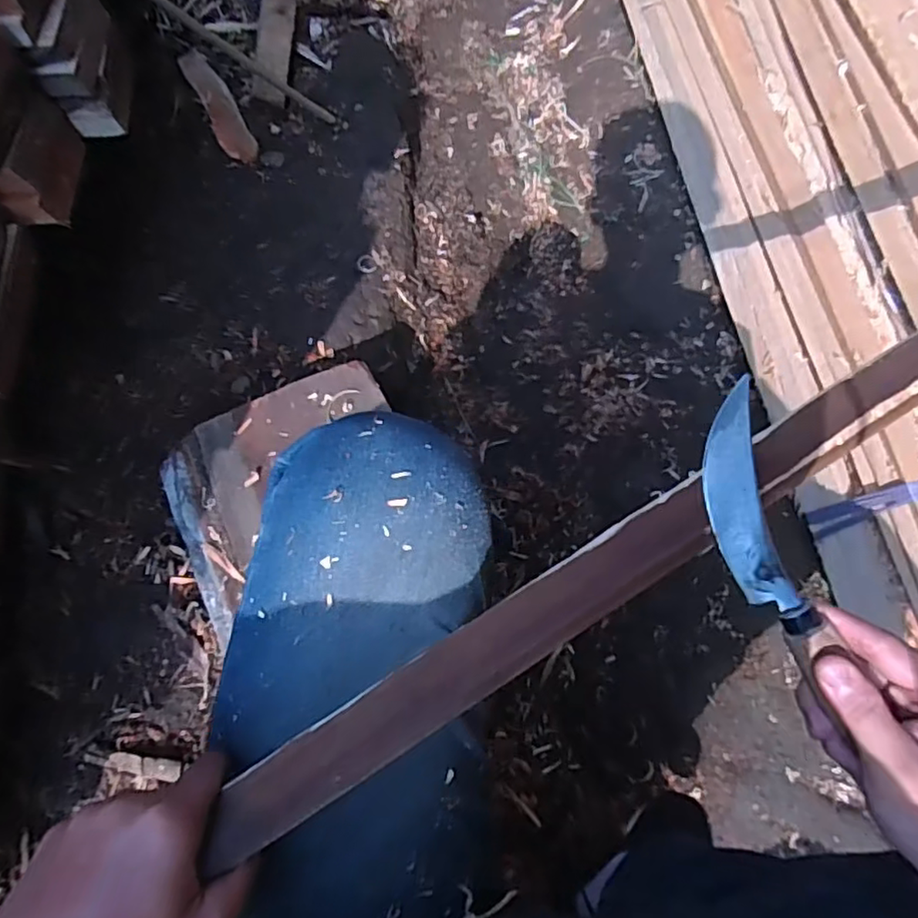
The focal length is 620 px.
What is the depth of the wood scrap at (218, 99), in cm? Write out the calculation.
Endpoints: (189, 50), (249, 164)
Actual size ~ 22.1 cm
Size in the image = sqrt((249 - 189)**2 + (164 - 50)**2) = 129 px
Depth = focal length * actual size / size in the image = 620 * 22.1 / 129 = 106.2 cm
